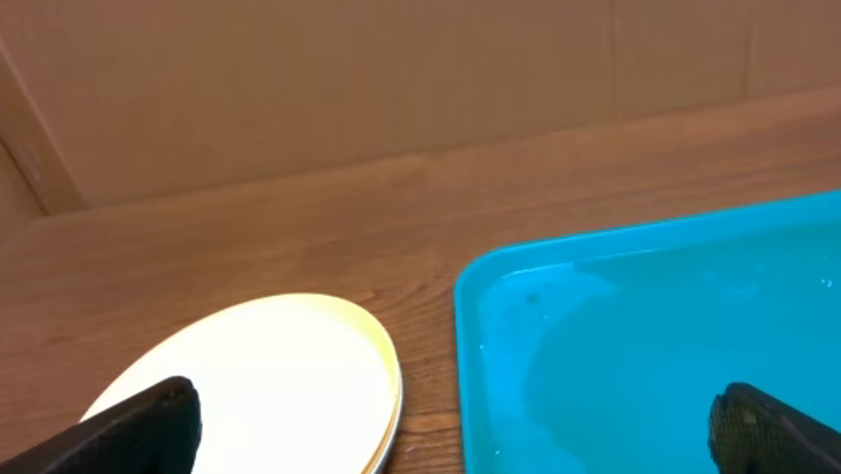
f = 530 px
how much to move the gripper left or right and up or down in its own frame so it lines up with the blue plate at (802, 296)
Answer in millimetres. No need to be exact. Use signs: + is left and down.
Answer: (-210, 111)
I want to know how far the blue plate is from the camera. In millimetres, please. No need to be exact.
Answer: 320
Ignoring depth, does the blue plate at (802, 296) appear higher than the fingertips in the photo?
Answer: yes
